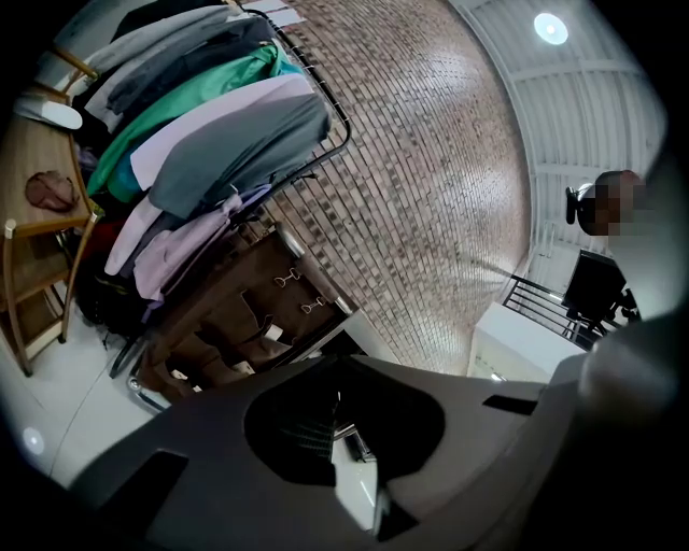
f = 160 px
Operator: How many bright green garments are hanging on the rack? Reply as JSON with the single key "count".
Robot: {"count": 1}
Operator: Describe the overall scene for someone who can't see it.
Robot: A fisheye view shows an indoor space with a patterned brick wall and a white ceiling with a round light. Clothes hang on a dark metal rack at the left, next to wooden furniture, with a brown fabric item with metal clips lying below. A person with a blurred face is at the right, near a dark screen.
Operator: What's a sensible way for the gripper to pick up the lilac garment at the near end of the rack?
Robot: Pinch a fold of the fabric gently and lift it slowly so it doesn't snag on the clothes beside it.
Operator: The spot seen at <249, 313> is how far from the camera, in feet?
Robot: 1.1
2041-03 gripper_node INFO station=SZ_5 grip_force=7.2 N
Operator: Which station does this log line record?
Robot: SZ_5
